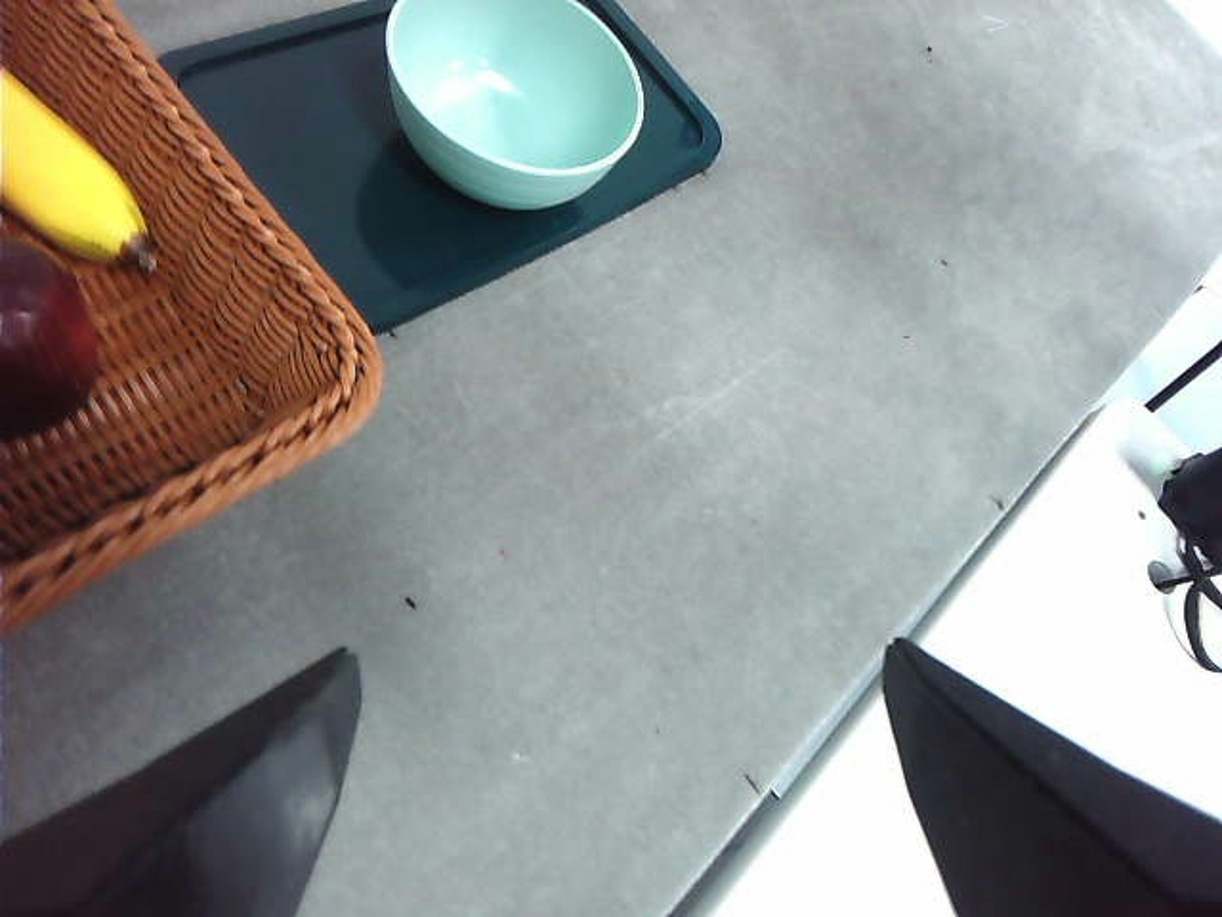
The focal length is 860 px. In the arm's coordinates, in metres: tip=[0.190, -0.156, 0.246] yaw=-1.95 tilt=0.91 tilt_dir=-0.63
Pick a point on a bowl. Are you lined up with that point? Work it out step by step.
Bowl: at (520, 100)
Spot straight below the gripper: (442, 839)
Offset right in the picture ≈ 0.003 m
Offset up in the picture ≈ 0.357 m
Picture right, in the arm's axes = (cos(yaw), sin(yaw)) = (cos(-1.95), sin(-1.95)) = (-0.370, -0.929)
Picture up, in the arm's axes = (-sin(yaw), cos(yaw)) = (0.929, -0.370)
Move = offset right × picture right + offset up × picture up = 0.003 × (-0.370, -0.929) + 0.357 × (0.929, -0.370) = (0.331, -0.135) m
Goal = tip + move = (0.190, -0.156) + (0.331, -0.135) = (0.521, -0.291) m
Distance to move = √(0.331² + (-0.135)²) = 0.357 m
Lined up (within 0.02 m)? 0.357 ≥ 0.02, so no
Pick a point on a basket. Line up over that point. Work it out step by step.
Basket: at (239, 362)
Spot straight below the gripper: (442, 839)
Offset right in the picture ≈ -0.098 m
Offset up in the picture ≈ 0.168 m
Picture right, in the arm's axes = (cos(yaw), sin(yaw)) = (cos(-1.95), sin(-1.95)) = (-0.370, -0.929)
Picture up, in the arm's axes = (-sin(yaw), cos(yaw)) = (0.929, -0.370)
Move = offset right × picture right + offset up × picture up = -0.098 × (-0.370, -0.929) + 0.168 × (0.929, -0.370) = (0.192, 0.029) m
Goal = tip + move = (0.190, -0.156) + (0.192, 0.029) = (0.382, -0.127) m
Distance to move = √(0.192² + 0.029²) = 0.194 m
Lined up already (within 0.02 m)? 0.194 ≥ 0.02, so no
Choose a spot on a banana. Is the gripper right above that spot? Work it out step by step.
Banana: at (58, 182)
Spot straight below the gripper: (442, 839)
Offset right in the picture ≈ -0.162 m
Offset up in the picture ≈ 0.204 m
Picture right, in the arm's axes = (cos(yaw), sin(yaw)) = (cos(-1.95), sin(-1.95)) = (-0.370, -0.929)
Picture up, in the arm's axes = (-sin(yaw), cos(yaw)) = (0.929, -0.370)
Move = offset right × picture right + offset up × picture up = -0.162 × (-0.370, -0.929) + 0.204 × (0.929, -0.370) = (0.249, 0.075) m
Goal = tip + move = (0.190, -0.156) + (0.249, 0.075) = (0.439, -0.081) m
Distance to move = √(0.249² + 0.075²) = 0.260 m
Lined up (within 0.02 m)? 0.260 ≥ 0.02, so no
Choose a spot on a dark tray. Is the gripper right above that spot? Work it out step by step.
Dark tray: at (294, 94)
Spot straight below the gripper: (442, 839)
Offset right in the picture ≈ -0.104 m
Offset up in the picture ≈ 0.325 m
Picture right, in the arm's axes = (cos(yaw), sin(yaw)) = (cos(-1.95), sin(-1.95)) = (-0.370, -0.929)
Picture up, in the arm's axes = (-sin(yaw), cos(yaw)) = (0.929, -0.370)
Move = offset right × picture right + offset up × picture up = -0.104 × (-0.370, -0.929) + 0.325 × (0.929, -0.370) = (0.340, -0.024) m
Goal = tip + move = (0.190, -0.156) + (0.340, -0.024) = (0.530, -0.180) m
Distance to move = √(0.340² + (-0.024)²) = 0.341 m
Lined up (within 0.02 m)? 0.341 ≥ 0.02, so no
